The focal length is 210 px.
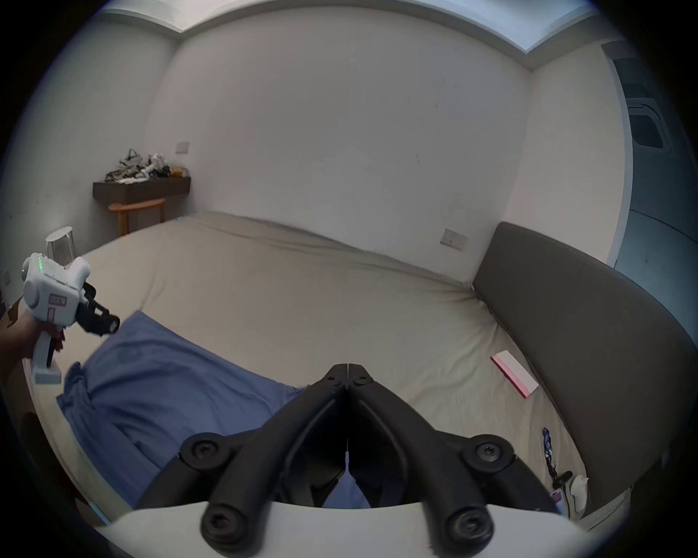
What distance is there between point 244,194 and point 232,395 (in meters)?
1.327

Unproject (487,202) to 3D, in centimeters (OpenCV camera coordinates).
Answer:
(88.6, -48.9, 106.8)

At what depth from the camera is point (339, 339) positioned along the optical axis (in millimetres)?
532

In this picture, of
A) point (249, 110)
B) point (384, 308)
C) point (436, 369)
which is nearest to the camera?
point (436, 369)

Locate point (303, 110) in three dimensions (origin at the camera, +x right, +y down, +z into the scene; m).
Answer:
(-0.281, -1.045, 0.980)

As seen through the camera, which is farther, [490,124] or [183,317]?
[490,124]

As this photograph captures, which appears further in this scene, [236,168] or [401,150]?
[236,168]

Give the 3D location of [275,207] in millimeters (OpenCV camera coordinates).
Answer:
(-488, -473, 1251)

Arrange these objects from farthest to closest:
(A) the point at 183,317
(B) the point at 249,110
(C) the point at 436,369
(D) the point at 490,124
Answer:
(B) the point at 249,110
(D) the point at 490,124
(C) the point at 436,369
(A) the point at 183,317

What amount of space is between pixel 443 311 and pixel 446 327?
0.429 ft

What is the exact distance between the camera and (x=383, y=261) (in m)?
1.188

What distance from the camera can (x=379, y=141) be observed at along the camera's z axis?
1.026 m

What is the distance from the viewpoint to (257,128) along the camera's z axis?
1.038 metres

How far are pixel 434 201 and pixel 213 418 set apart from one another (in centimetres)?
135.5

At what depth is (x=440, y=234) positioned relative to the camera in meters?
1.200

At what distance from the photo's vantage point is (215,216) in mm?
1176

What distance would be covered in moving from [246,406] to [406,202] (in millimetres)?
1222

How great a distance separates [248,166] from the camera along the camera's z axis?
115.1cm

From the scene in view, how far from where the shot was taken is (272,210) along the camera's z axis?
4.131 ft

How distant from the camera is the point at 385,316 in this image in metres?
0.686

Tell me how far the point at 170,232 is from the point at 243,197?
584 mm

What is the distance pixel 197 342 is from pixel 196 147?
5.336 ft

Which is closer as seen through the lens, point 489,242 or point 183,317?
point 183,317
